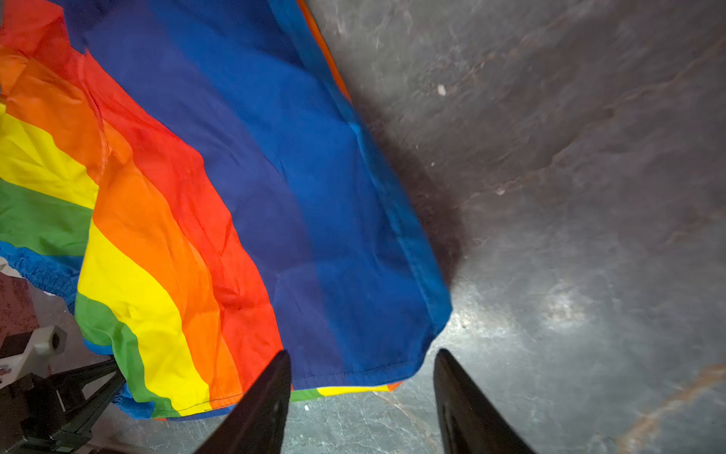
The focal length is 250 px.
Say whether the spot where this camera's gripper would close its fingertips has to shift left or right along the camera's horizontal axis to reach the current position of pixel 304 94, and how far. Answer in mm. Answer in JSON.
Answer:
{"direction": "left", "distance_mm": 33}

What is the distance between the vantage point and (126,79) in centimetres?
20.1

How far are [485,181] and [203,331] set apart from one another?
27.1 centimetres

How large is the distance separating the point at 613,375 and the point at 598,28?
0.162m

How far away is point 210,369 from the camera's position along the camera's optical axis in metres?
0.245

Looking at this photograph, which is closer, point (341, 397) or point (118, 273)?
point (341, 397)

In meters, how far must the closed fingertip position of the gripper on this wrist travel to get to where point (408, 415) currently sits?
0.128

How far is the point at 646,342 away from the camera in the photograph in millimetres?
126

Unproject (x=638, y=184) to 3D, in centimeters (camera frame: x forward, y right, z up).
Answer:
(12.0, 13.3, 1.6)

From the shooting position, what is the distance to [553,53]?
12.8 cm

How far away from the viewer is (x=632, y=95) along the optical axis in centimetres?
11.8

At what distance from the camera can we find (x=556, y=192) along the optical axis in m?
0.134

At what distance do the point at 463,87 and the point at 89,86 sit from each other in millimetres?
320

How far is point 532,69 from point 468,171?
5.6 cm

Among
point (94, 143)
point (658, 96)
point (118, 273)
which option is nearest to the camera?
point (658, 96)

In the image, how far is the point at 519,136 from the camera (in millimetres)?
138

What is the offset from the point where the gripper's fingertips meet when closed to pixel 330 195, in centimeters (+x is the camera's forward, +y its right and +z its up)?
(7.4, -1.7, 6.6)

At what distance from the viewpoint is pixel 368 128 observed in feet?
0.560

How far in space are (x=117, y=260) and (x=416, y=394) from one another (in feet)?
0.970

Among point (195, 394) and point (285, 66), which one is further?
point (195, 394)

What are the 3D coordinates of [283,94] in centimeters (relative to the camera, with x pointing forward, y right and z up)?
(16.7, -4.9, 7.8)

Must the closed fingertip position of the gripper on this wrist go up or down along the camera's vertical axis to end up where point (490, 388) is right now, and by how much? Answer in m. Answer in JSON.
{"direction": "down", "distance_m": 0.047}

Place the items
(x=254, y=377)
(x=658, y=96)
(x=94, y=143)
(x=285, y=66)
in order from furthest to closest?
(x=94, y=143) → (x=254, y=377) → (x=285, y=66) → (x=658, y=96)

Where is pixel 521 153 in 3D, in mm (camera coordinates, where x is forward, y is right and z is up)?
(138, 88, 35)

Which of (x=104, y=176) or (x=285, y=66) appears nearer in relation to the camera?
(x=285, y=66)

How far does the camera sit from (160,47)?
0.182 metres

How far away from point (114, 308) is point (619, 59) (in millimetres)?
425
